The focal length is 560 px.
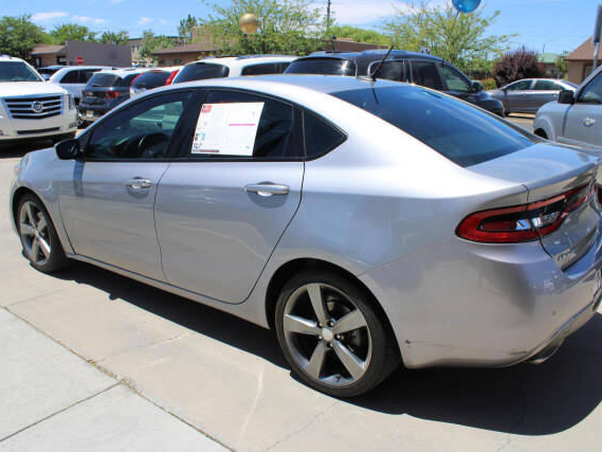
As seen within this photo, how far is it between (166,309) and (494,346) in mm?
2489

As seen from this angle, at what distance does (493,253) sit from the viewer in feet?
7.59

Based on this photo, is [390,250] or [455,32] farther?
[455,32]

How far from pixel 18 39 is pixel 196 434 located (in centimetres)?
7473

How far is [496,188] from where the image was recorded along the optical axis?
2.32 m

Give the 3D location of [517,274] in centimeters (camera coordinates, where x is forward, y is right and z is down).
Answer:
(230, 88, 20)

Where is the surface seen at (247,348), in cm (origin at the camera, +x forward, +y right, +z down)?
(353, -34, 77)

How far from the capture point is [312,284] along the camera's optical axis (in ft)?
9.20

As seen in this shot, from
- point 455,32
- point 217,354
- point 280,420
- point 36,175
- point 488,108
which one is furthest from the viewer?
point 455,32

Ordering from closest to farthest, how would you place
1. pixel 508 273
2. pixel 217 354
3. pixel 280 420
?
pixel 508 273 < pixel 280 420 < pixel 217 354

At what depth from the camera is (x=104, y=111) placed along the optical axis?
14242 millimetres

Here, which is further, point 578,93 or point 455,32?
point 455,32

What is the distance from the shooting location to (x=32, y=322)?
3.87 meters

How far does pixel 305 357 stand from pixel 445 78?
7806mm

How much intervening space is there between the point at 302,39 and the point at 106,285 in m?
26.0

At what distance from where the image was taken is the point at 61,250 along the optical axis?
4.60 m

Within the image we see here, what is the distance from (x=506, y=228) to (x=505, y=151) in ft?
2.46

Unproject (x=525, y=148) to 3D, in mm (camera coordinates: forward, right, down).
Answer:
(3057, 1214, -418)

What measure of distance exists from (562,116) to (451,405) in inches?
195

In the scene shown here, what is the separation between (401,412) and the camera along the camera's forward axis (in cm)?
282

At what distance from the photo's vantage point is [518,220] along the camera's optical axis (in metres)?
2.34

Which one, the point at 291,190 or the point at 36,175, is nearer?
the point at 291,190

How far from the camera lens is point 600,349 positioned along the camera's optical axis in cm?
338
